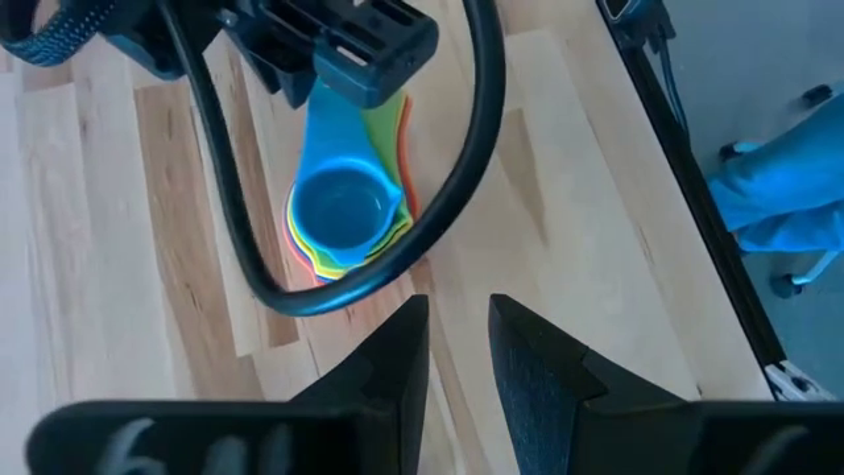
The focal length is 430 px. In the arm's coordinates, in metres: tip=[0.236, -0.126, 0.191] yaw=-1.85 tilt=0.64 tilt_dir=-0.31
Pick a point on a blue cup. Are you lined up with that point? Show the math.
Blue cup: at (346, 211)
Where the gripper would land if it went straight down: (432, 349)
Error right in the image ≈ -0.057 m
Error up in the image ≈ 0.082 m
Image right, in the arm's axes = (cos(yaw), sin(yaw)) = (cos(-1.85), sin(-1.85)) = (-0.276, -0.961)
Image up, in the arm's axes = (-sin(yaw), cos(yaw)) = (0.961, -0.276)
Move = error right × image right + error up × image up = -0.057 × (-0.276, -0.961) + 0.082 × (0.961, -0.276) = (0.095, 0.032) m
Goal = tip + move = (0.236, -0.126) + (0.095, 0.032) = (0.331, -0.094) m
Length of the move = √(0.095² + 0.032²) = 0.100 m
Lined up (within 0.02 m)? 0.100 ≥ 0.02, so no
